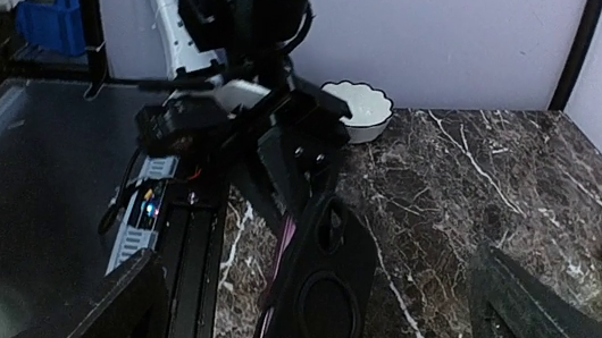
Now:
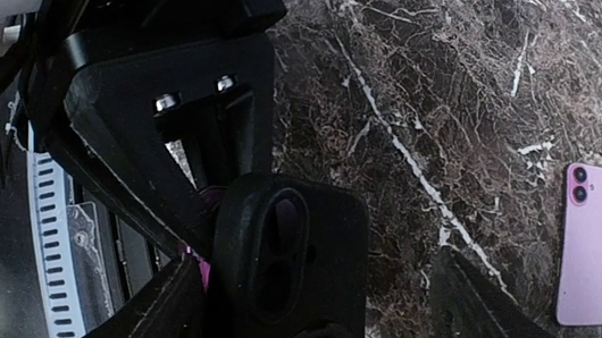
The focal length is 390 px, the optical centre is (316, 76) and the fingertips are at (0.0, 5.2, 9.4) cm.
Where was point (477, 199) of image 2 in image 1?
[445, 332]
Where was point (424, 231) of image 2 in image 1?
out of view
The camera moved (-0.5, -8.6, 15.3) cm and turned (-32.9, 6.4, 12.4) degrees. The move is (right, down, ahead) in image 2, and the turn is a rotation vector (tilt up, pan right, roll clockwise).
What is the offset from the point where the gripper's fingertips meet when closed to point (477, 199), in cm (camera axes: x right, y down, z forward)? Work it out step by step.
Match in image 1: (445, 332)
Lens distortion: too large to triangulate
Estimated depth ≈ 28.6 cm
Right of the camera ≈ 13.0 cm
Down from the camera ≈ 9.9 cm
Offset = (right, down, depth) - fingertips = (13.0, 9.9, 28.6) - (0.0, 5.2, 9.4) = (13.0, 4.7, 19.2) cm
Is that point where the fingertips would close? no
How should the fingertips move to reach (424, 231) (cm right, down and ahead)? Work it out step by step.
Match in image 1: out of view, so can't triangulate
Estimated depth ≈ 27.5 cm
Right of the camera ≈ 8.3 cm
Down from the camera ≈ 11.9 cm
Offset = (right, down, depth) - fingertips = (8.3, 11.9, 27.5) - (0.0, 5.2, 9.4) = (8.3, 6.7, 18.1) cm
Is that point where the fingertips would close? no
